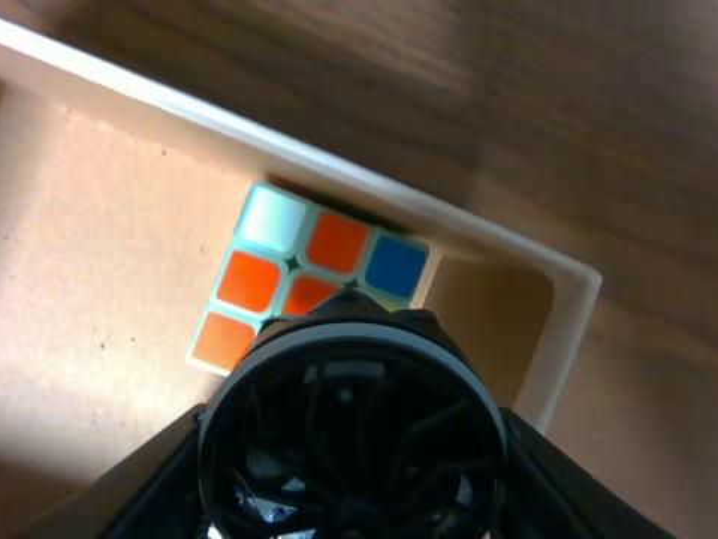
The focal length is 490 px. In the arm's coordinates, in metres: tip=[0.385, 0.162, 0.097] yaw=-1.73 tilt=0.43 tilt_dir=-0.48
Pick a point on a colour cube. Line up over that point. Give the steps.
Colour cube: at (308, 252)
Going straight down, the gripper lands at: (347, 445)
Gap right in the picture ≈ -0.005 m
Gap up in the picture ≈ 0.039 m
Picture right, in the arm's axes = (cos(yaw), sin(yaw)) = (cos(-1.73), sin(-1.73)) = (-0.159, -0.987)
Picture up, in the arm's axes = (-sin(yaw), cos(yaw)) = (0.987, -0.159)
Move = gap right · picture right + gap up · picture up = -0.005 · (-0.159, -0.987) + 0.039 · (0.987, -0.159) = (0.039, -0.001) m
Goal = tip + move = (0.385, 0.162) + (0.039, -0.001) = (0.424, 0.161) m
Length of the move = √(0.039² + (-0.001)²) = 0.039 m
Lined up before the move (within 0.02 m)? 0.039 ≥ 0.02, so no
